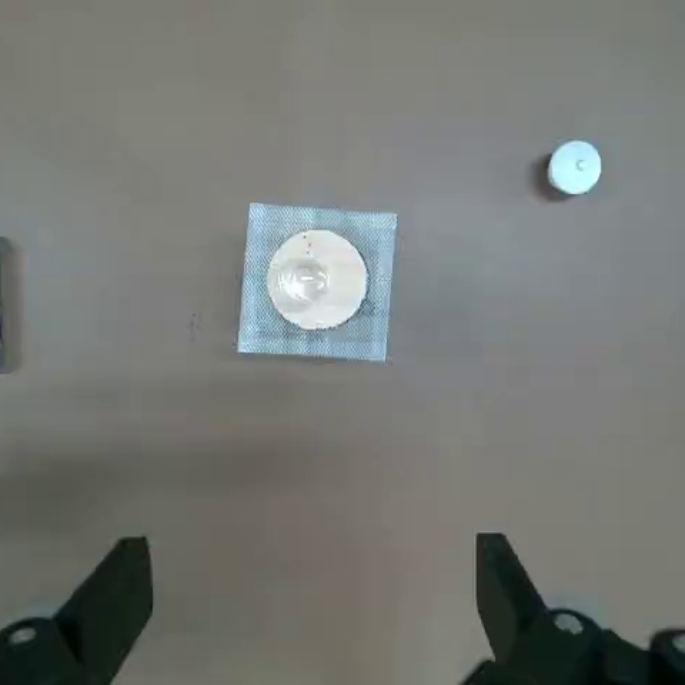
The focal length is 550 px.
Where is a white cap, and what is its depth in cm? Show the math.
Pixel: (574, 167)
Edge pixels: (547, 167), (601, 167)
Apparent size = 601 − 547 = 54 px
Physical size ≈ 5.4 cm
Depth = focal length × physical size ÷ apparent size = 550 × 5.4 ÷ 54 = 55.0 cm
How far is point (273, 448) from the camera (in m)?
0.606
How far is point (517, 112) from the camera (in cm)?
57.9
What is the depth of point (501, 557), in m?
0.123
